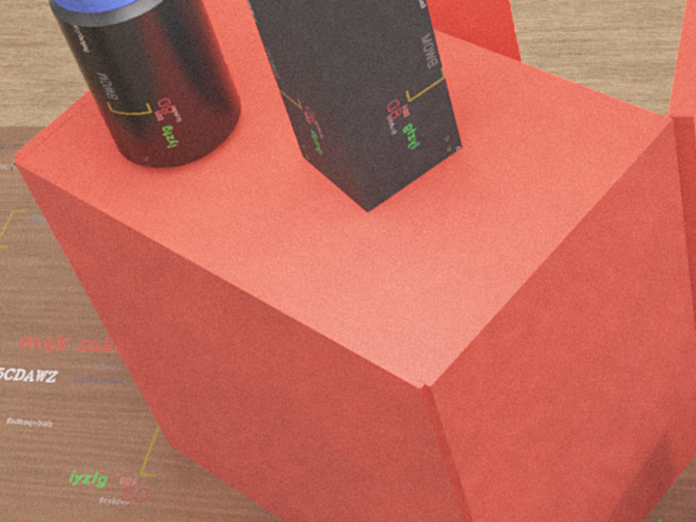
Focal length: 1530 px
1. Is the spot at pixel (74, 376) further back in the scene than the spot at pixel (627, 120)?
yes
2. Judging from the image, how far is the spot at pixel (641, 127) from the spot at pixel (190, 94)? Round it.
roughly 10 in
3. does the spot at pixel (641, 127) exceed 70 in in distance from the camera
no
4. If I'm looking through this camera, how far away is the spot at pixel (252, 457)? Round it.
roughly 41 in
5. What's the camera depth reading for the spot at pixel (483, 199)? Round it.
roughly 32 in
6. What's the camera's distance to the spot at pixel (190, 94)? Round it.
roughly 34 in
